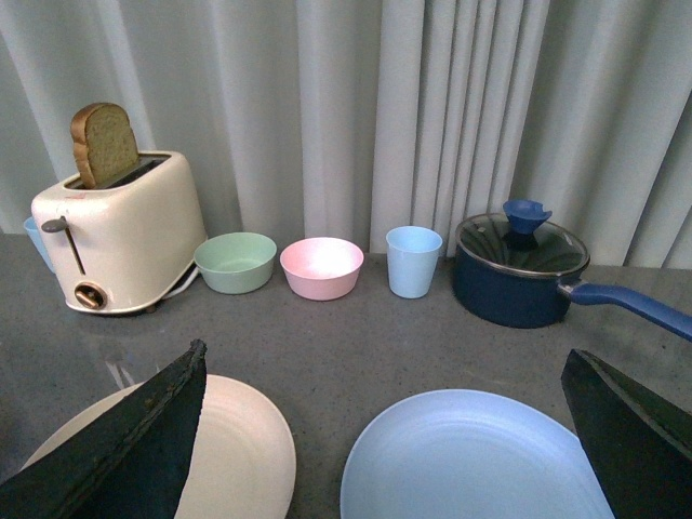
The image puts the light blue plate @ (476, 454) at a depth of 38.5 centimeters.
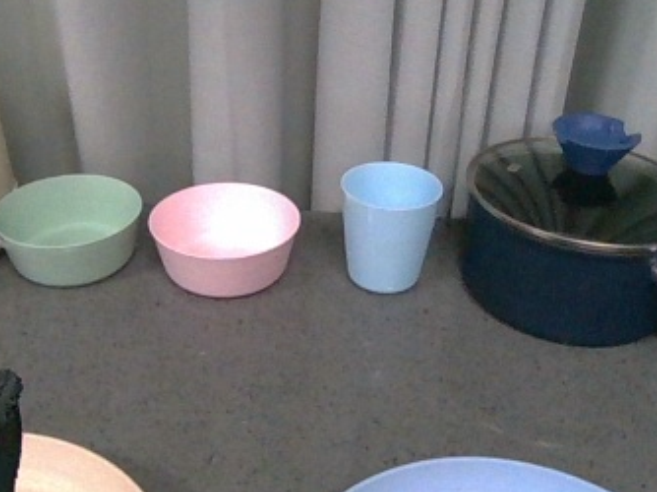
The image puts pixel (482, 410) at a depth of 50.7 centimeters.
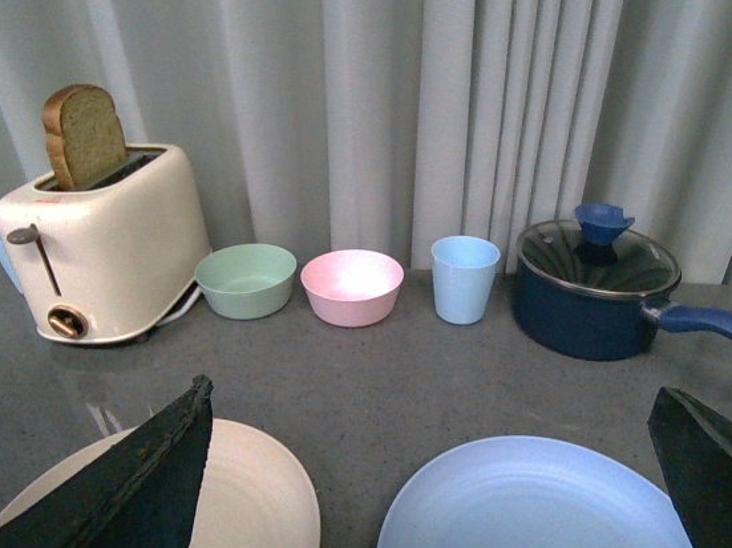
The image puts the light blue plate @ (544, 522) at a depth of 37.4 centimeters.
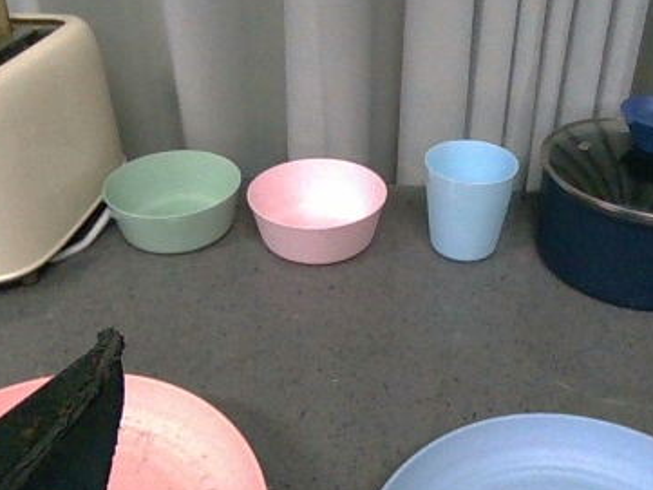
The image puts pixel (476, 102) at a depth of 65.5 centimeters.
